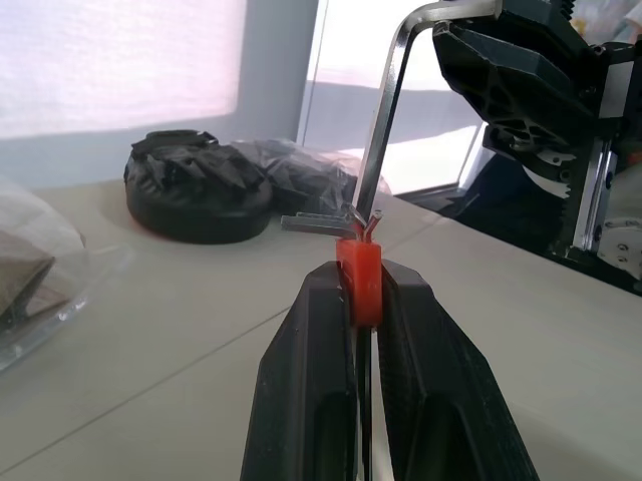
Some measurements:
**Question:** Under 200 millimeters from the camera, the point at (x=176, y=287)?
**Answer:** no

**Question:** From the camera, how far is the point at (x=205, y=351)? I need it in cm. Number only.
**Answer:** 32.1

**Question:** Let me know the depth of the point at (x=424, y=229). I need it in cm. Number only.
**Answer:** 66.9

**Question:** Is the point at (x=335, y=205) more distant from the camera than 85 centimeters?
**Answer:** no

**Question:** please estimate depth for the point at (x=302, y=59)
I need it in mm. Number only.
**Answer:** 1048

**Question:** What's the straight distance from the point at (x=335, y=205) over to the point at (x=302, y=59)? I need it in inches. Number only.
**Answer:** 25.8

